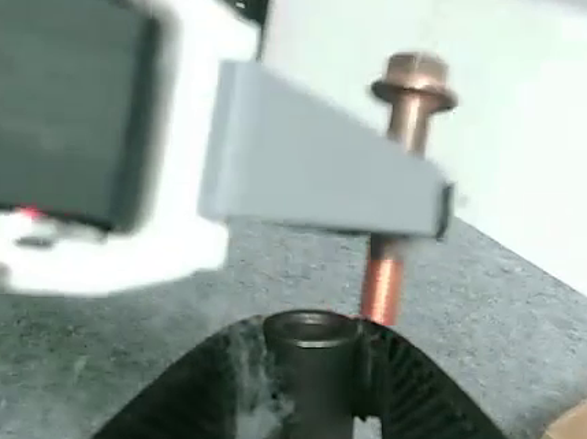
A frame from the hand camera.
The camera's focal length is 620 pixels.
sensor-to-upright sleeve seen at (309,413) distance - 112 millimeters
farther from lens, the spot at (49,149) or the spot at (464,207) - The spot at (464,207)
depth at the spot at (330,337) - 112 millimeters
